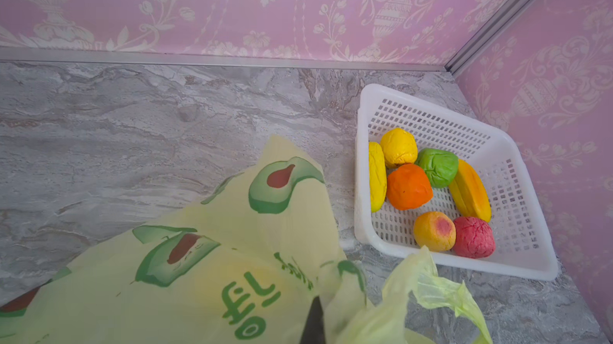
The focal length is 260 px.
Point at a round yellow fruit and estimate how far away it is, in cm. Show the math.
Location: (435, 234)
Endpoints: (413, 231), (455, 231)
Size in the image = 455 - 413 = 42 px
Physical size ~ 6.5 cm
Distance from the camera = focal length * physical size / size in the image = 260 * 6.5 / 42 = 40.2 cm
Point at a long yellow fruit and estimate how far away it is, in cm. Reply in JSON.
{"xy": [466, 187], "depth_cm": 49.6}
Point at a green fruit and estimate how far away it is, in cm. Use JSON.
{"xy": [437, 161], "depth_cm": 47.0}
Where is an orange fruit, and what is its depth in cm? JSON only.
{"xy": [409, 187], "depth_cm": 42.2}
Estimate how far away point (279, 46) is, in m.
0.53
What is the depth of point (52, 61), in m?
0.37
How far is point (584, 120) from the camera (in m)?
0.57
